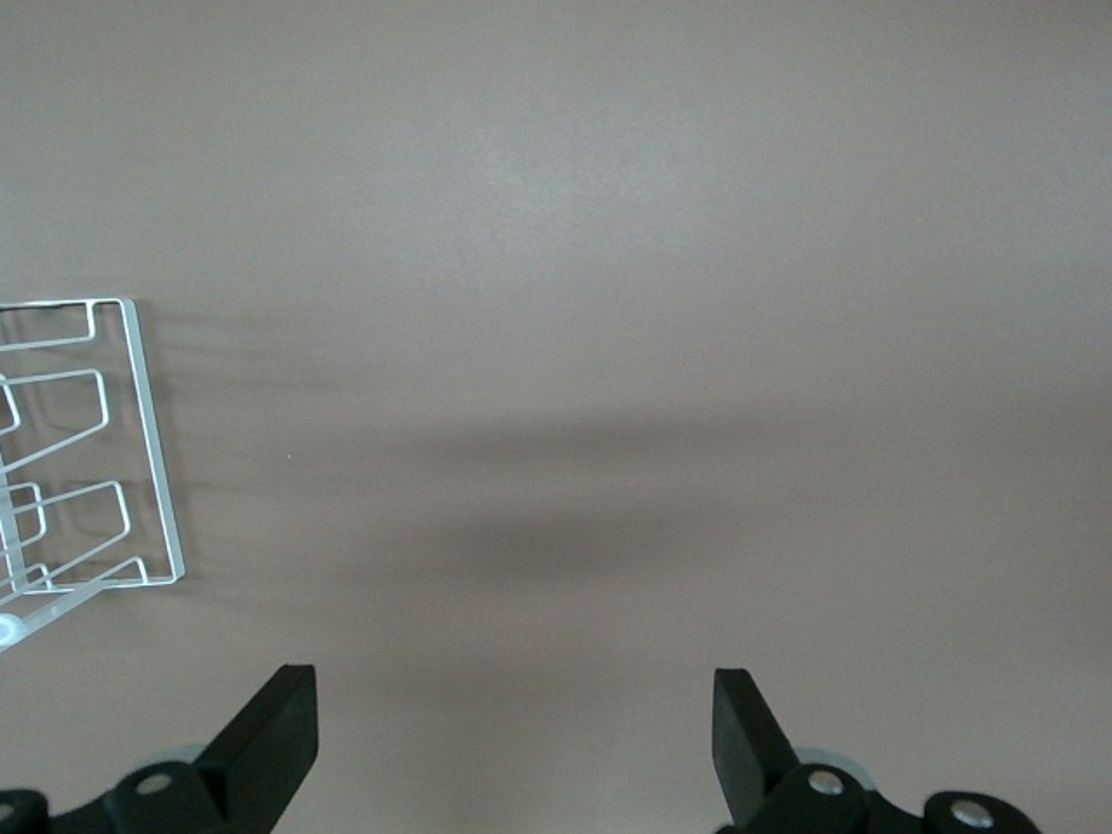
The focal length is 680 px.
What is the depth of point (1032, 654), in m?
0.554
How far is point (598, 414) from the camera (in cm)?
51.7
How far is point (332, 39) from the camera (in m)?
0.467
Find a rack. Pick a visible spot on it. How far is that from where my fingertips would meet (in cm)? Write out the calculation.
Where the fingertips would meet: pixel (519, 679), depth ≈ 16.4 cm
Rack: pixel (87, 452), depth ≈ 52.6 cm
Ahead = object depth − fingertip depth = 52.6 − 16.4 = 36.2 cm
Right of the fingertips ≈ -36.3 cm
Down from the fingertips ≈ -4.0 cm
Straight-line distance = √(ahead² + right² + down²) = √(36.2² + (-36.3)² + (-4.0)²) = 51.4 cm
